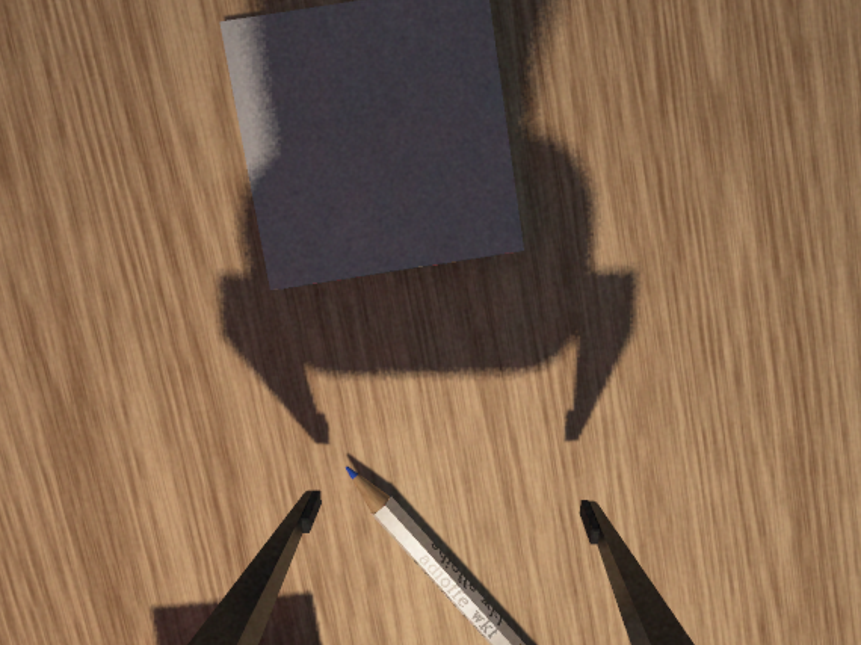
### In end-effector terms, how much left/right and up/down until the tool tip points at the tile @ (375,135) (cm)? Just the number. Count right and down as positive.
(-2.8, -11.7)

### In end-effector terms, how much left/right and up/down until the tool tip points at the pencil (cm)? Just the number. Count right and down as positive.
(+0.5, +4.5)

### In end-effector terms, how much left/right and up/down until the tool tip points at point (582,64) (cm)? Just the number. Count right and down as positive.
(+4.6, -14.1)

